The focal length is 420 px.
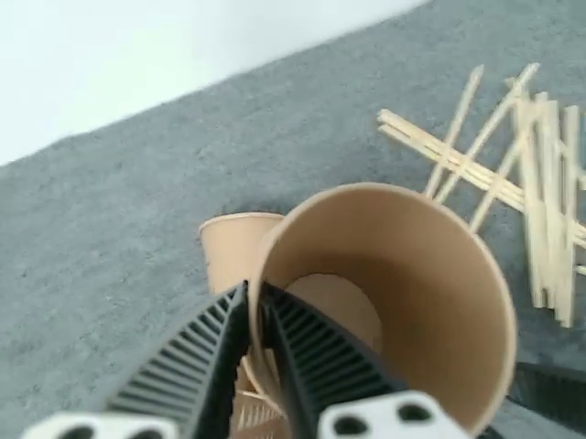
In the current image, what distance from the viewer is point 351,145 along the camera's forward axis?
346 mm

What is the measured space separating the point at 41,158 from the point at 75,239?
0.081 m

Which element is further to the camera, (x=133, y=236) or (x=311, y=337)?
(x=133, y=236)

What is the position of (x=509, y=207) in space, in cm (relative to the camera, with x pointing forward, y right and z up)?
(32.0, 17.3, 0.6)

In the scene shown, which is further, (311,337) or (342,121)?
(342,121)

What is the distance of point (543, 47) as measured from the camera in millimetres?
360

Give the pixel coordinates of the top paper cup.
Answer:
(421,275)

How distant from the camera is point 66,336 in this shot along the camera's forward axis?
0.304m

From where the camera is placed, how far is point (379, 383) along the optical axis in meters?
0.084

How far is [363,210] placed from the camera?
0.498 ft

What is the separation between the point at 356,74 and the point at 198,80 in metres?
0.140

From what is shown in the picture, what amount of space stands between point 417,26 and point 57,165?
1.091 feet

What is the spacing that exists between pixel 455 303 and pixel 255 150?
0.234 metres

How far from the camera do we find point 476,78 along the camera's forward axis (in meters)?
0.355

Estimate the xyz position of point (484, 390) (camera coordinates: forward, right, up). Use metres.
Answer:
(0.122, 0.059, -0.051)

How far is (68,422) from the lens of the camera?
0.238ft

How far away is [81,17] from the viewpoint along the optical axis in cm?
36.5
